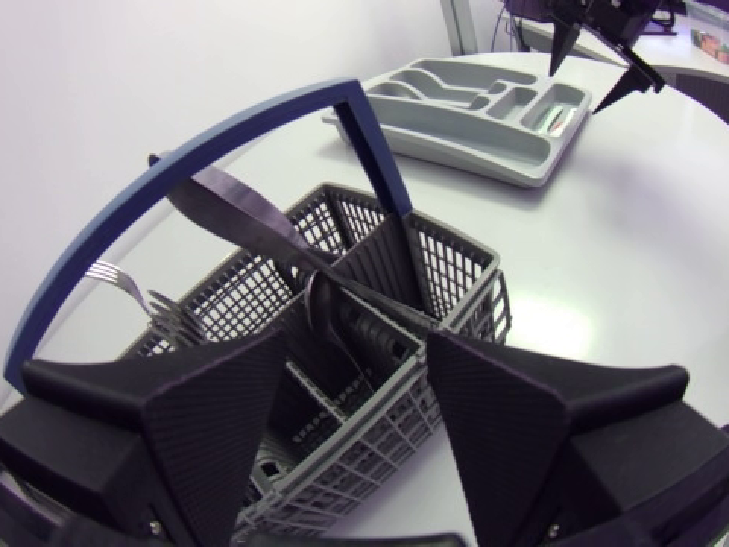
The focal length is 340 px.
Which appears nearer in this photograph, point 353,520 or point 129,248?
point 353,520

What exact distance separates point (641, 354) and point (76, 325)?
762 millimetres

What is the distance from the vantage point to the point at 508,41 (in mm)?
1178

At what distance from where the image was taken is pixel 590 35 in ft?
2.277

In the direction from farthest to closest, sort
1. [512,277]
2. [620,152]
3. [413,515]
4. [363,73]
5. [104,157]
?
[363,73]
[104,157]
[620,152]
[512,277]
[413,515]

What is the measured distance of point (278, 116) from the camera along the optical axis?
0.124 metres

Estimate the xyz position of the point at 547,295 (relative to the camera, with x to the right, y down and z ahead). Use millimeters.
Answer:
(158, 21, 268)

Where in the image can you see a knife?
(248, 213)

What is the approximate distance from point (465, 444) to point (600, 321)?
0.229m

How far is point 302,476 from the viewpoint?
0.122 metres

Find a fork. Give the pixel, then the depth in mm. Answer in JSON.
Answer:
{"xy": [129, 286], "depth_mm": 195}

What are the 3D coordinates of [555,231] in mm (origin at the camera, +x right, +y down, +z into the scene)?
(192, -39, 306)

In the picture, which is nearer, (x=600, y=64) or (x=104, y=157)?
(x=104, y=157)

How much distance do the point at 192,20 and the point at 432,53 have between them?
2.701 feet

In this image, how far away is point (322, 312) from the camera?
17.9cm

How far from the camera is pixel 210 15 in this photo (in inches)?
19.13

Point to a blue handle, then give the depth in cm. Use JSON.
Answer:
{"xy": [187, 173], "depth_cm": 10.9}

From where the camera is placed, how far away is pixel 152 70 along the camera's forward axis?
46.0cm

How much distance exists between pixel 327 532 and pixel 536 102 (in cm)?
54.8

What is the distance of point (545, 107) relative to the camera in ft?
1.393
